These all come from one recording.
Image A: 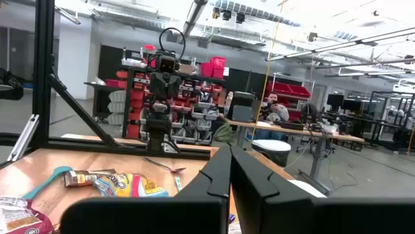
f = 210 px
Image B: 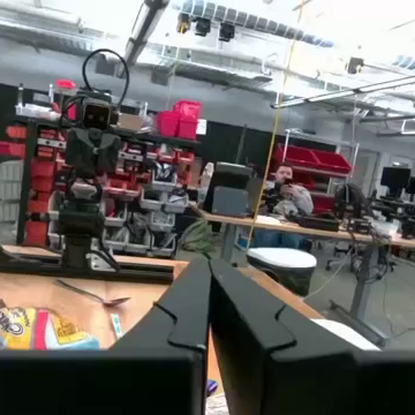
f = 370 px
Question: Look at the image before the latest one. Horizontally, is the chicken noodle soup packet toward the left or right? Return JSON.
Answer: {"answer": "left"}

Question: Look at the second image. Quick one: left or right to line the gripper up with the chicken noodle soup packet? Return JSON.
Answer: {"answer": "left"}

